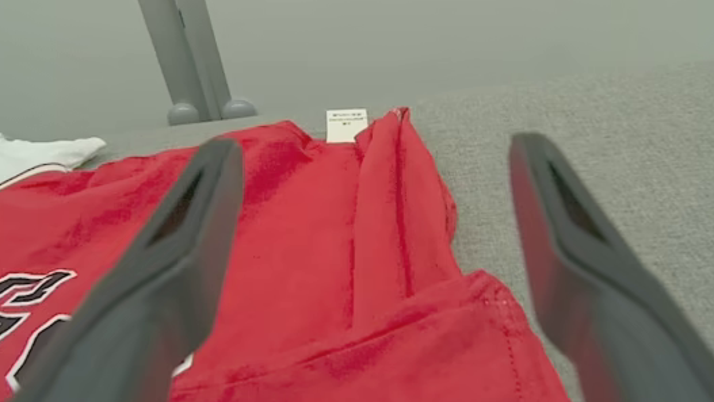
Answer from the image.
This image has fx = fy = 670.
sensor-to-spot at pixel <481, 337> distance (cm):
24.9
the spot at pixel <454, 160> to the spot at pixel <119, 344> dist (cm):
32.9
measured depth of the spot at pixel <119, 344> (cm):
7.5
